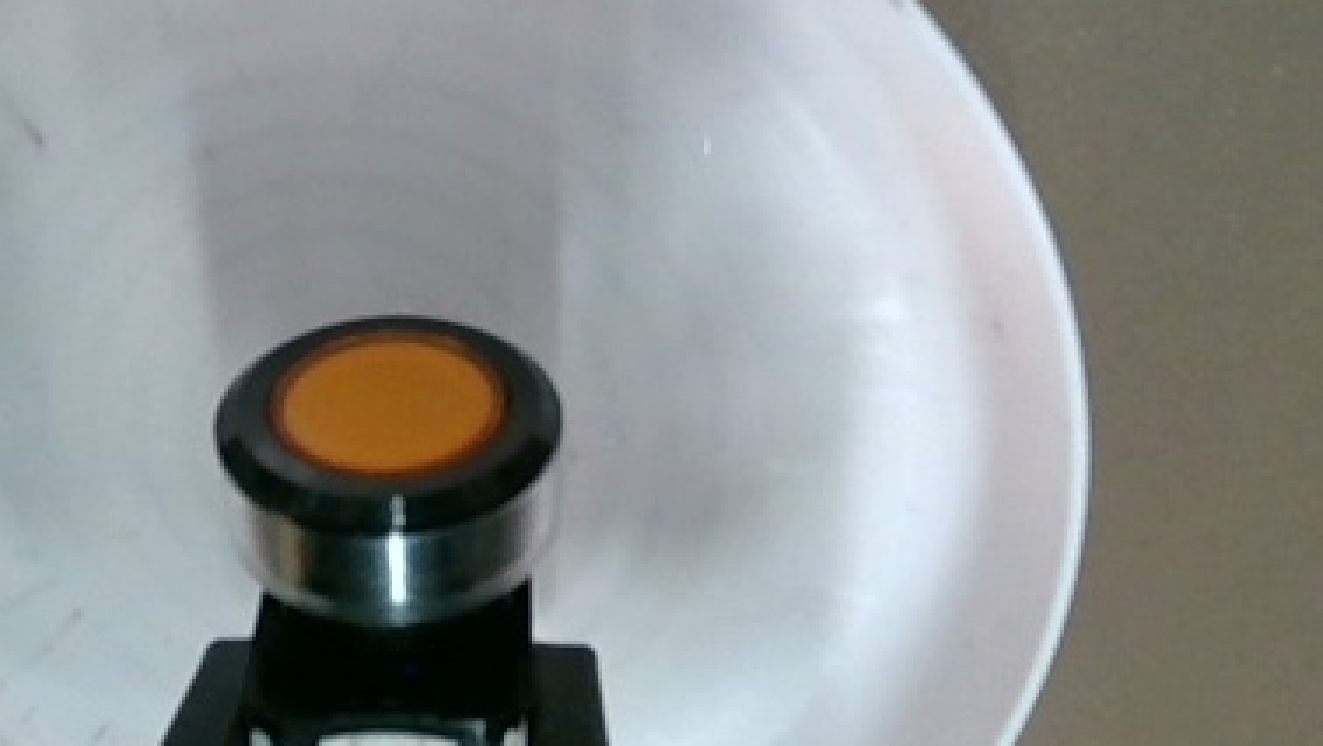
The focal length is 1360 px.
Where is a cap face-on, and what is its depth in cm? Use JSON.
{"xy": [386, 443], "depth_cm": 13.1}
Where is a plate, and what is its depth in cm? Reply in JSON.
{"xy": [222, 36], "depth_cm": 16.8}
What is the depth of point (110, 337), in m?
0.182
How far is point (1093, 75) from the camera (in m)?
0.163
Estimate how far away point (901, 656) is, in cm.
18.0
